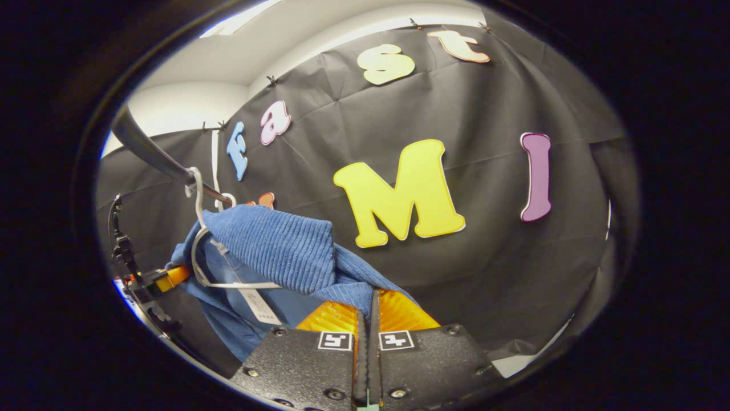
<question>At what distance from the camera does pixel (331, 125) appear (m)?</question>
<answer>~0.606 m</answer>
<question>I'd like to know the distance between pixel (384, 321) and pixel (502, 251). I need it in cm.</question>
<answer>~55.7 cm</answer>
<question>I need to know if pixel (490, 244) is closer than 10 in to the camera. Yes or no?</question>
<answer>no</answer>
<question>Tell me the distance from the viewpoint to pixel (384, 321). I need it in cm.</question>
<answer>~8.2 cm</answer>
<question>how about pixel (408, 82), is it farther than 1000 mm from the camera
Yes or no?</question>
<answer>no</answer>
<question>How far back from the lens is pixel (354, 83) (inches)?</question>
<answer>~21.8 in</answer>
